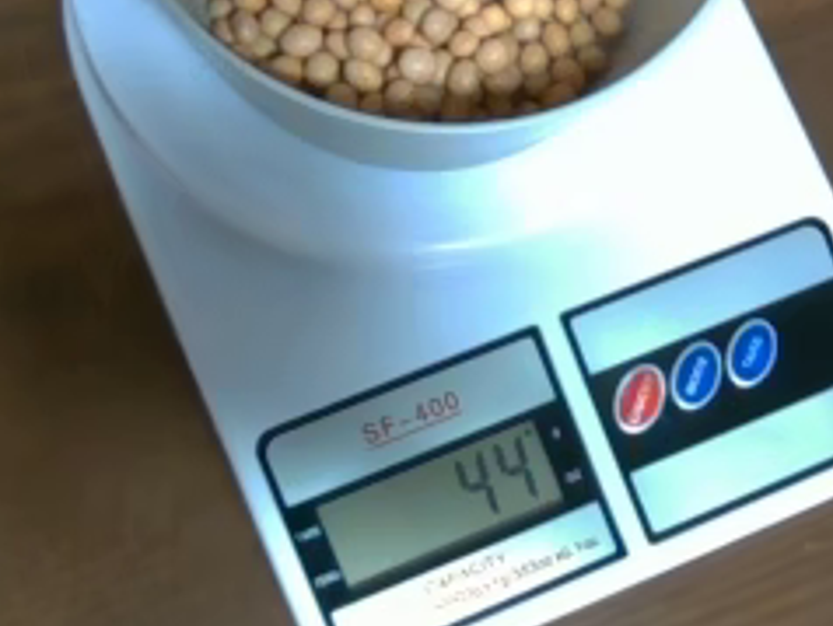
Q: how big is the display at (x=477, y=487) lengthwise
[1] 9.2 cm [2] 5.1 cm [3] 16.5 cm
A: 2
Q: Before I do anything, I need to know how wide the display at (x=477, y=487) is.
A: 1.9 cm
Q: Find the distance between the scale at (x=540, y=351) and the camera.
[1] 25.4 cm [2] 41.9 cm [3] 15.4 cm [4] 9.3 cm
A: 1
